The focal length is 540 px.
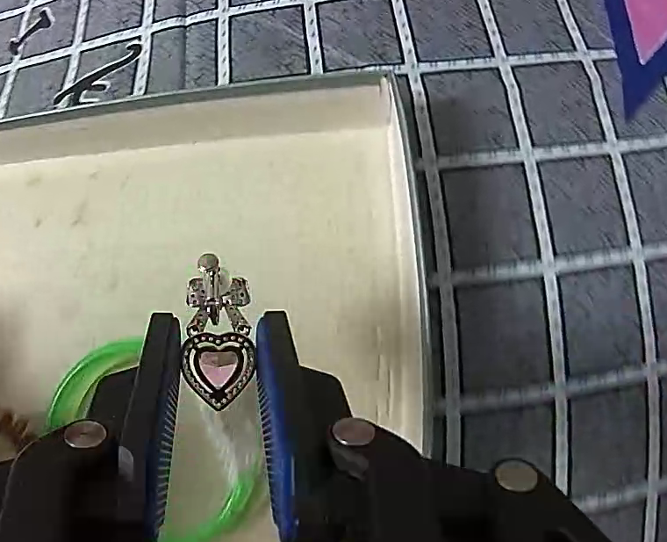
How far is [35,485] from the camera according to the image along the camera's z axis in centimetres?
6.0

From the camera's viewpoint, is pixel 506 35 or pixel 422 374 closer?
pixel 422 374

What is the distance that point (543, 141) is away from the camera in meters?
0.20

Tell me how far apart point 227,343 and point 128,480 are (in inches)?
2.15

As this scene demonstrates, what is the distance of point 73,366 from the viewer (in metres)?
0.17

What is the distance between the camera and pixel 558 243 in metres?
0.19

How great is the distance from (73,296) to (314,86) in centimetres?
12.1

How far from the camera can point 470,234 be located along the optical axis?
189 mm

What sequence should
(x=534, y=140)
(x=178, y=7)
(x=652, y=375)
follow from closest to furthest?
(x=652, y=375) < (x=534, y=140) < (x=178, y=7)

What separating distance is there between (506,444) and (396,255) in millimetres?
76

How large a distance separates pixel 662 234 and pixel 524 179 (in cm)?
6.2

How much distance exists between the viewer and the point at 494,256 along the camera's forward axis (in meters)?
0.19

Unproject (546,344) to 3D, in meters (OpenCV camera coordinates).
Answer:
(0.075, 0.027, 0.178)

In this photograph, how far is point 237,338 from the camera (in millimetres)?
121

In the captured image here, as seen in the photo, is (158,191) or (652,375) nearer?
(652,375)

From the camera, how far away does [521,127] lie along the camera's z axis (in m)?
0.20

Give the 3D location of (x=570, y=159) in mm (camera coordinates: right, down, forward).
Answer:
(93, -39, 193)

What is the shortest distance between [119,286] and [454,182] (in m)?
0.13

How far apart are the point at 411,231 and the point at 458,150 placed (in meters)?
0.05

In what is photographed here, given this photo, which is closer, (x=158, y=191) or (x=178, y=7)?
(x=158, y=191)

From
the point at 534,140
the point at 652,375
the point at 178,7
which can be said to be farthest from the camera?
the point at 178,7

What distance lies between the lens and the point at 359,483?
3.01 inches

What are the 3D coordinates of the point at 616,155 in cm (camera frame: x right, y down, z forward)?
(11.5, -4.1, 19.1)
